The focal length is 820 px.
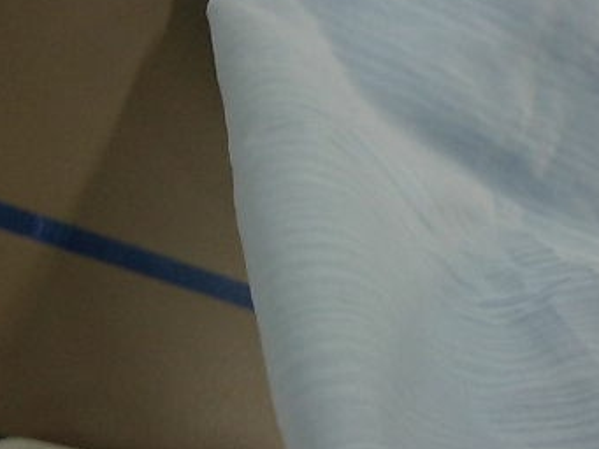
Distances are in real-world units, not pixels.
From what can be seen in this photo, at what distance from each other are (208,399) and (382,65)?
0.509 feet

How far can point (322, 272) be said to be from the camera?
19.9cm

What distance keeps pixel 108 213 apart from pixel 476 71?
0.159 m

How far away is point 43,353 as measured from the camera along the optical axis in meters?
0.323

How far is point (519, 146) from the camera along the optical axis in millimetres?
345

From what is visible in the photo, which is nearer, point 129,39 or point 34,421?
point 129,39

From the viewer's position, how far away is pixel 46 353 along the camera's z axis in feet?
1.059

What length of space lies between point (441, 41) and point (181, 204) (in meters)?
0.123

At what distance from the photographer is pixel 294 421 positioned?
0.173m

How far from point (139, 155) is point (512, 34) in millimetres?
160

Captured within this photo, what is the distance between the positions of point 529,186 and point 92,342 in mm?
193

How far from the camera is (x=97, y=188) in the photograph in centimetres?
31.4

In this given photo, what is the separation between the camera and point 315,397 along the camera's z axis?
170 mm

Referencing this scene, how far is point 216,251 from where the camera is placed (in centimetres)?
33.1

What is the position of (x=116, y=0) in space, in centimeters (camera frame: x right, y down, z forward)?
(-6.8, -8.3, 30.1)

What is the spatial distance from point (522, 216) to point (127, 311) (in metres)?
0.171

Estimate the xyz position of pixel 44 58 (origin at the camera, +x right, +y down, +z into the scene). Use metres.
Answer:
(-0.094, -0.061, 0.300)

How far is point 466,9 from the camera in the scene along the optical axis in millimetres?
327

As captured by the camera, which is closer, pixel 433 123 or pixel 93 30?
pixel 93 30

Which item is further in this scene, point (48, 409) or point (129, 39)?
point (48, 409)

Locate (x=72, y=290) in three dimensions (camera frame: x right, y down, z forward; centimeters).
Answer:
(-8.8, 2.6, 32.0)
